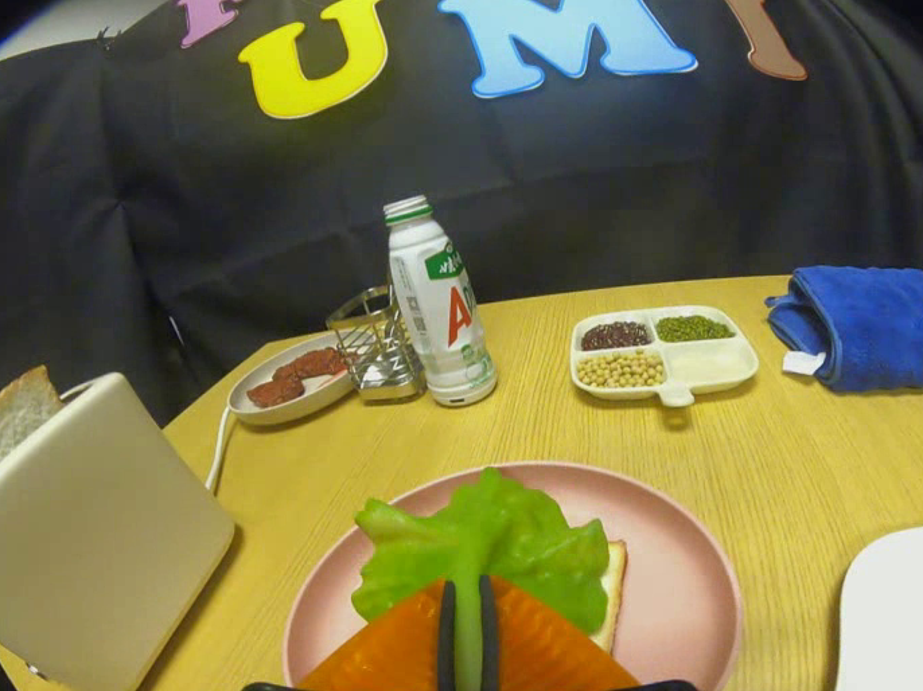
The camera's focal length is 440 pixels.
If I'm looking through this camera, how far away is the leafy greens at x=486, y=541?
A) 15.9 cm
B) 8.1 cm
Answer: A) 15.9 cm
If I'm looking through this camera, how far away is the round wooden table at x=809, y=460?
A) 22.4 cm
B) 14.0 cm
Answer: A) 22.4 cm
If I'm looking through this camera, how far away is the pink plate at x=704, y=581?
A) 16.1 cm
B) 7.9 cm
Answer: A) 16.1 cm
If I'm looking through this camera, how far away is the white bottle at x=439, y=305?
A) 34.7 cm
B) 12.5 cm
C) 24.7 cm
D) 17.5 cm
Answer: A) 34.7 cm
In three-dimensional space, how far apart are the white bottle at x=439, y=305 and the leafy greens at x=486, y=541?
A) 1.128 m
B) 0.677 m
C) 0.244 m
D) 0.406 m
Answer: C) 0.244 m
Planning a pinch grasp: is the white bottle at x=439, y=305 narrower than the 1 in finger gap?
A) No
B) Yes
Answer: A) No
